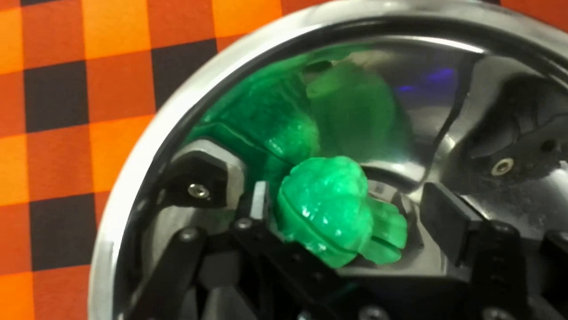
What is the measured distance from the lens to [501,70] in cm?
11.7

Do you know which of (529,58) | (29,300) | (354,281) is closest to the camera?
(354,281)

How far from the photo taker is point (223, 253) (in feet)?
0.367

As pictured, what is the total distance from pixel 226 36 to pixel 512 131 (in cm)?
15.5

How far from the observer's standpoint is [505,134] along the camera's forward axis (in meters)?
0.130

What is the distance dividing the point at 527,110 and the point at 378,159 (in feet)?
0.216

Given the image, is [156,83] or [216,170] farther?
[156,83]

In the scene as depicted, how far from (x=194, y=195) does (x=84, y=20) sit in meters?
0.153

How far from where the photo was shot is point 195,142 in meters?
0.123

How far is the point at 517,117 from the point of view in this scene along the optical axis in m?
0.123

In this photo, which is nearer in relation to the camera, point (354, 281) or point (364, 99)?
point (354, 281)

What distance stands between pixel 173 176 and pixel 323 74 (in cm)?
7.0

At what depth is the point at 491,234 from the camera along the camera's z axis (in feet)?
0.375

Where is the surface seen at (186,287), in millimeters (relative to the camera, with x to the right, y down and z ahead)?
(-26, 34, 88)

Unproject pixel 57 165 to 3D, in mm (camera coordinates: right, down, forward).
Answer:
(-136, 3, 197)

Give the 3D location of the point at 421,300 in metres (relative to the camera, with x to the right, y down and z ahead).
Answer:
(0.037, 0.037, 0.087)

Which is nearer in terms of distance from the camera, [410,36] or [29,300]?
[410,36]

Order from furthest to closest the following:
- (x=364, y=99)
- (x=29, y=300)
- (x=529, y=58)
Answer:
(x=29, y=300)
(x=364, y=99)
(x=529, y=58)

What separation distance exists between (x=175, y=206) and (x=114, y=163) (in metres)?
0.090

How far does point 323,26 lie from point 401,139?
0.071 meters

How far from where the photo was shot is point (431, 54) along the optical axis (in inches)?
4.82

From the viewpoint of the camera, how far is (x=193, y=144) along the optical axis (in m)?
0.123

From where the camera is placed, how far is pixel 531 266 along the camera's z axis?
113 mm
